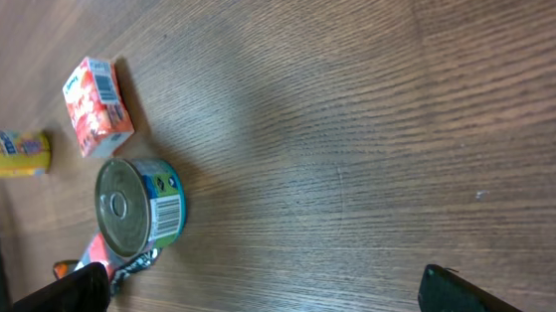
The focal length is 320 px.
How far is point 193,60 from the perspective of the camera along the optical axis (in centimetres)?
22.6

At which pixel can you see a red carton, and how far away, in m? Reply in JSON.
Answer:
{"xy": [98, 104], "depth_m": 0.255}

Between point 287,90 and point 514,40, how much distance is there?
10.2cm

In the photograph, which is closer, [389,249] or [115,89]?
[389,249]

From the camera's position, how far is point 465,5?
13.2 cm

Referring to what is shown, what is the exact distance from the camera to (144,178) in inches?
8.82

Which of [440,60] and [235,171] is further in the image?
[235,171]

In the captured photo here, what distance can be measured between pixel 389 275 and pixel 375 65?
0.329 feet

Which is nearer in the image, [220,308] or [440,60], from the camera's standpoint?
[440,60]

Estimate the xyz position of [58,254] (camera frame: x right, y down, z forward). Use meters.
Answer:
(-0.282, 0.127, 0.397)

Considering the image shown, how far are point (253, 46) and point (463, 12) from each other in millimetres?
110

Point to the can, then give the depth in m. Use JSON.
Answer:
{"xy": [138, 207], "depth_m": 0.224}

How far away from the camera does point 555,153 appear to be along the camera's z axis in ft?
0.390

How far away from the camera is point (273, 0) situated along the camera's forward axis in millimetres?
185

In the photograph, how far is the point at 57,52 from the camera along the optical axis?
36.1cm

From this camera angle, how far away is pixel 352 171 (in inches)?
6.41

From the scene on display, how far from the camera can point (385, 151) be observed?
0.153 meters

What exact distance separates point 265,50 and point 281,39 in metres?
0.013

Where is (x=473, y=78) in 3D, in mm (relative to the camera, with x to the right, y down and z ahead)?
(78, -31, 131)
